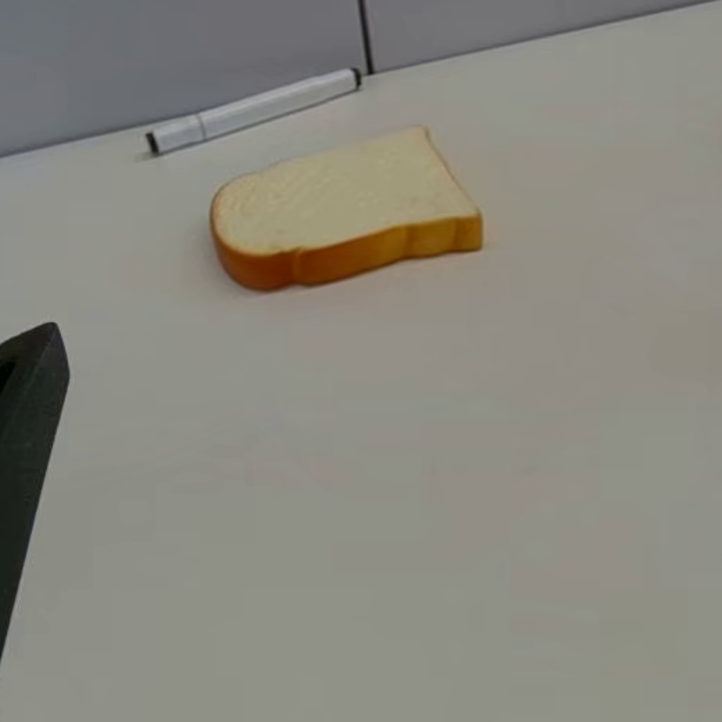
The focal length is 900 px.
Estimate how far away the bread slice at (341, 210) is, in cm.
46.6
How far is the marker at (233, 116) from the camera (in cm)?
62.4
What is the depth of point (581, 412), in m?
0.361
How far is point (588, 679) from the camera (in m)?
0.276
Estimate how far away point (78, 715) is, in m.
0.294
